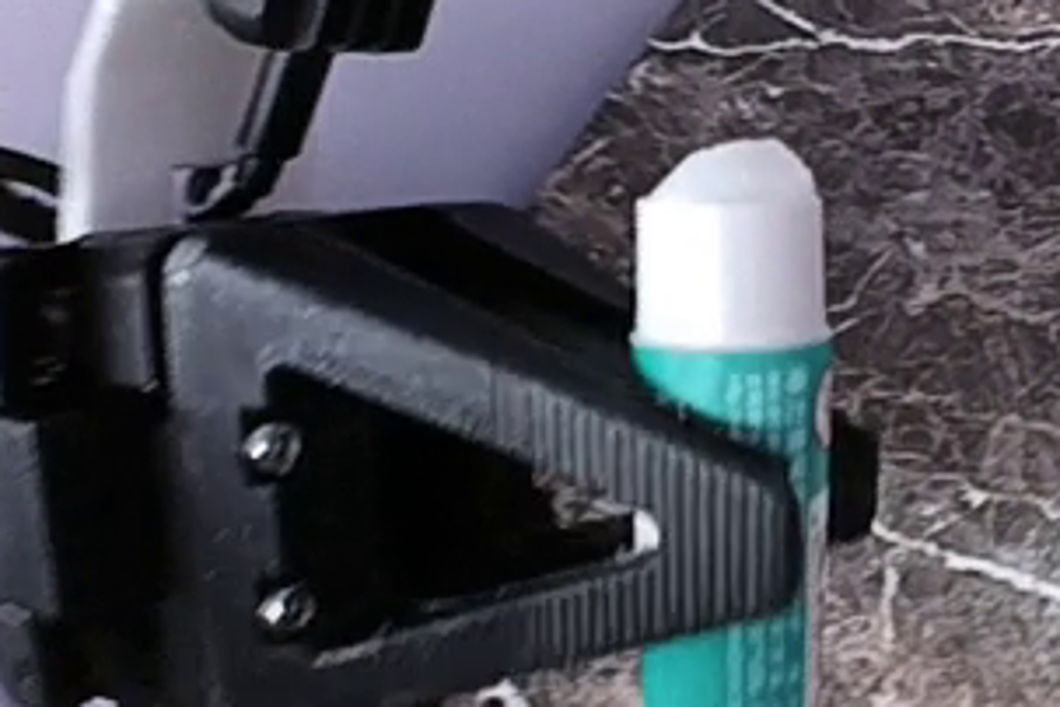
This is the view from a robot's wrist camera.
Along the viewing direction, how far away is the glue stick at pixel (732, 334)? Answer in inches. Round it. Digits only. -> 5
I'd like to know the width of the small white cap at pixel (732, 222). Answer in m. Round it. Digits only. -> 0.02
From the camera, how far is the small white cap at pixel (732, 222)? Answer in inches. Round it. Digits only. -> 5
